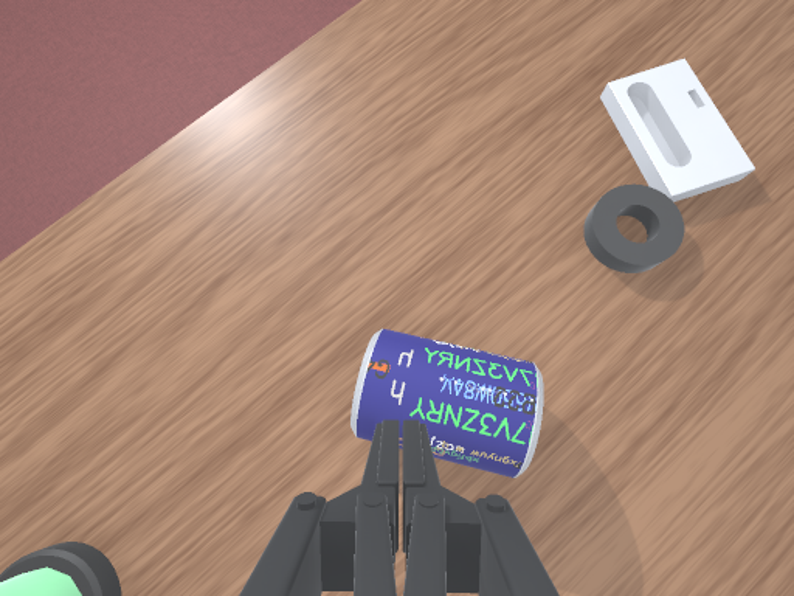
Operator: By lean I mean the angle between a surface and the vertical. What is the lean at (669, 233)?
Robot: 90 deg
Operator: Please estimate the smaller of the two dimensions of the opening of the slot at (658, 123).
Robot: 2.1 centimeters
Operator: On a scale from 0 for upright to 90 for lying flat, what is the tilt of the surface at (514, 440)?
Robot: 67 deg
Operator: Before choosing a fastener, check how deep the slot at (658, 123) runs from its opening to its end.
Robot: 1.6 centimeters
